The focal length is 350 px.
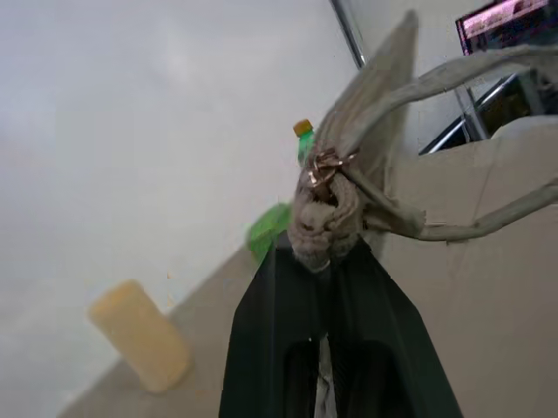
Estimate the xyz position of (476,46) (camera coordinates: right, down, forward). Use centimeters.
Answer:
(71.4, -59.2, 122.4)

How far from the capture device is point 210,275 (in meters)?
0.757

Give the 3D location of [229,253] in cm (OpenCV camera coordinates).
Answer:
(-11.3, 10.2, 80.0)

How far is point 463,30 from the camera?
1235 millimetres

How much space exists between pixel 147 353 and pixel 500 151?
0.555 m

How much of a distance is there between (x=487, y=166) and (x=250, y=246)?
38.0 centimetres

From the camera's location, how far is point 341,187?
73 millimetres

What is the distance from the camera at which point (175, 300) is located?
2.282ft

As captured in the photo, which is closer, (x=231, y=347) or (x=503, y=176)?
(x=231, y=347)

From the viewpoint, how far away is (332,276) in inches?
2.78

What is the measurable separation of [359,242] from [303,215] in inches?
0.52

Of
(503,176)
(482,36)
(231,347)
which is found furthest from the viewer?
(482,36)

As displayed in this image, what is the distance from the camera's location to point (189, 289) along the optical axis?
2.363ft

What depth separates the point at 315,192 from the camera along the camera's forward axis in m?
0.074

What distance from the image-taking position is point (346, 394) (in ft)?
0.219

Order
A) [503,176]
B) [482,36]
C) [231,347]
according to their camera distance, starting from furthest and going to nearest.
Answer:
[482,36]
[503,176]
[231,347]

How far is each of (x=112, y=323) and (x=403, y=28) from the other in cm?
38.7

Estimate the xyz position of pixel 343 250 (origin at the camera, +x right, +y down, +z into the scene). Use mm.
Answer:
(13, 8, 71)

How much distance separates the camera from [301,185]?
0.077 m

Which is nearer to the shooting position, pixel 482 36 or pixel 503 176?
pixel 503 176

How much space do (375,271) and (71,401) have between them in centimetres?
68.0
